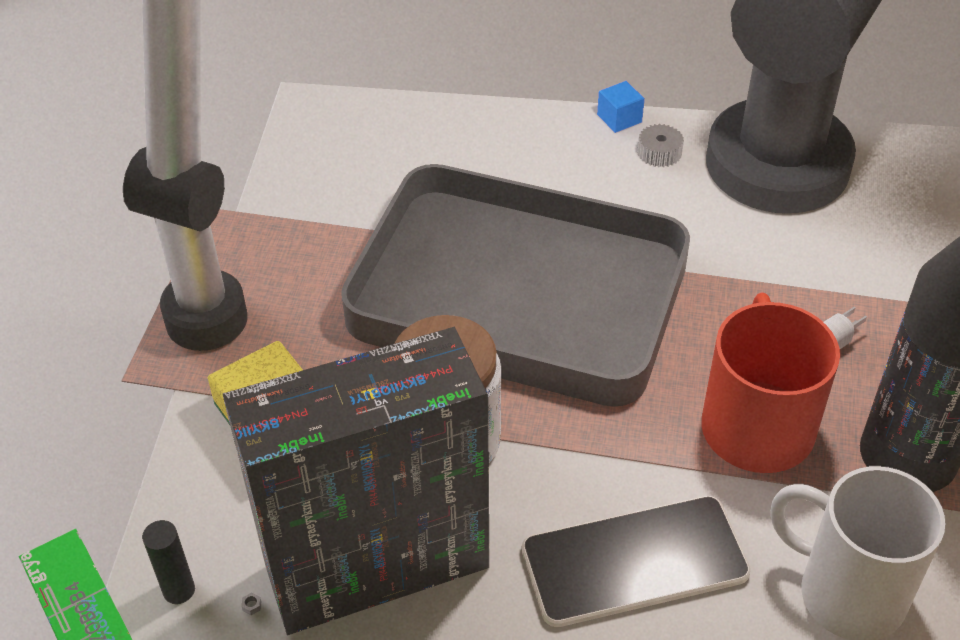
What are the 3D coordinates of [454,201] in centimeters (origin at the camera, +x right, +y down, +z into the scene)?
(-2.4, -11.0, 122.3)

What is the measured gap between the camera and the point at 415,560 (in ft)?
3.027

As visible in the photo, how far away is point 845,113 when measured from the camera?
2514mm

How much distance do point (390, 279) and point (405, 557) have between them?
0.315m

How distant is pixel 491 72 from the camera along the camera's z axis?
8.558 feet

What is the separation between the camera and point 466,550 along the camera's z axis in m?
0.938

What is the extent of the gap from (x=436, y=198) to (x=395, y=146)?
0.090 metres

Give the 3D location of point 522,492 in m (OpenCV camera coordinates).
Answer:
(0.033, 0.133, 1.012)

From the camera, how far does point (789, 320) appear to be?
101.3 centimetres

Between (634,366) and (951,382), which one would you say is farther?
(634,366)

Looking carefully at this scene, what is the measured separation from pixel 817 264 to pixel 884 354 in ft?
0.371

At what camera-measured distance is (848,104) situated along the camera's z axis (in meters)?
2.532

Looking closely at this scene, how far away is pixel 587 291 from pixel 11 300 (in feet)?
4.537

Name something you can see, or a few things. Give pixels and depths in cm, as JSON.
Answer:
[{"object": "box", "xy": [367, 476], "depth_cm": 83.0}, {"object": "tray", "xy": [524, 278], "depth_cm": 115.6}]

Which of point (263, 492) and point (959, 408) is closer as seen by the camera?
point (263, 492)

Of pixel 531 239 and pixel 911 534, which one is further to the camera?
pixel 531 239

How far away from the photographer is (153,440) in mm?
2014

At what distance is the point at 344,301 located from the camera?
3.599 ft
